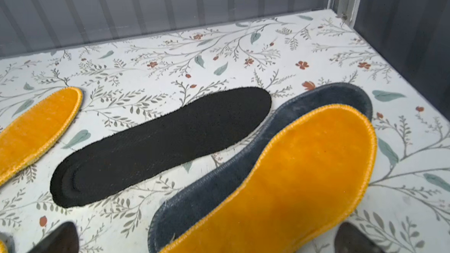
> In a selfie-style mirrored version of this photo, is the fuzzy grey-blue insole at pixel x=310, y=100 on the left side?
yes
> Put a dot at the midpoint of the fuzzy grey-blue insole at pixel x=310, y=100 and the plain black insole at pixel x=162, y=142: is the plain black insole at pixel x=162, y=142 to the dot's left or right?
left
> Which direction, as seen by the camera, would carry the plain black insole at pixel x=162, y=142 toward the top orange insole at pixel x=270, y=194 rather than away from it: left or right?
right
